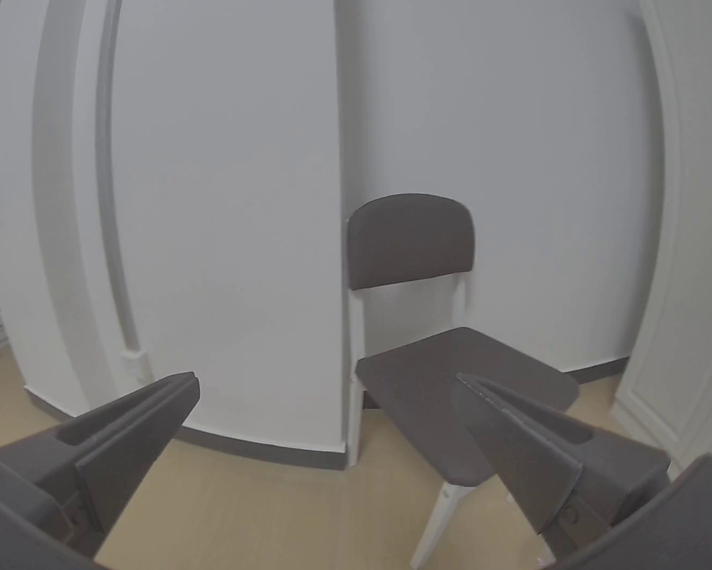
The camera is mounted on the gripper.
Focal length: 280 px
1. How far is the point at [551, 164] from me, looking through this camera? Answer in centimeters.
around 77.9 cm
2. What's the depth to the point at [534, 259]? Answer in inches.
around 34.9 in
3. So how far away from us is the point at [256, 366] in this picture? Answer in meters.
around 0.691 m
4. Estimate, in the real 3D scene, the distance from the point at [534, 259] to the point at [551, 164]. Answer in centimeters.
around 32.7 cm
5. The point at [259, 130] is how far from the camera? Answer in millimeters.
around 500 mm
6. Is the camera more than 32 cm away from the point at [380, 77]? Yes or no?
yes
